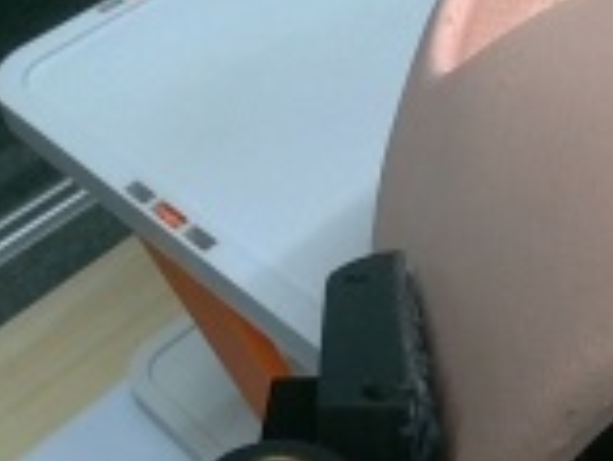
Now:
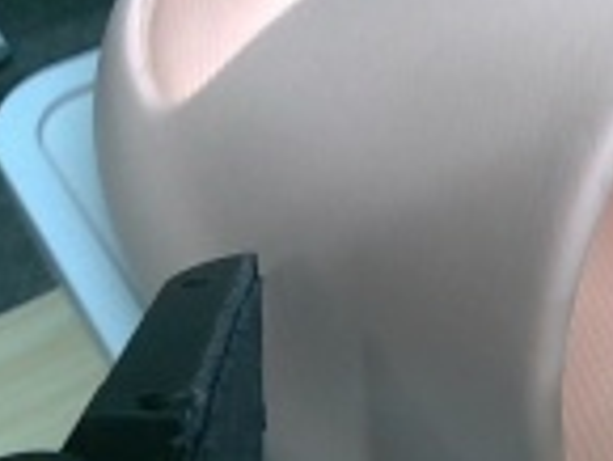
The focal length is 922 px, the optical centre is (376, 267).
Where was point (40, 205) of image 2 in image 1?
[33, 118]
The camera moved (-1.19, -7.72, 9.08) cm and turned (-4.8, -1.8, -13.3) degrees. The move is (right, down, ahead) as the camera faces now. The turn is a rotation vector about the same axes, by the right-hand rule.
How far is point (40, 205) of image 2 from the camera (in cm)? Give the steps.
Match in image 1: (33, 118)
Lens distortion: small
With the camera's turn undone = (33, 118) rotated by (4.8, 1.8, 13.3) degrees = (111, -33)
Shift in y = -33 - 205 = -238 px
Pixels from centre = -33 - 267 = -300 px
Depth = (focal length * move down - pixels from centre * move ahead) / shift = (922 * (-7.72) - (-300) * 9.08) / (-238) = (-7117.84 - (-2724)) / (-238) = -4393.84 / (-238) = 18.5 cm
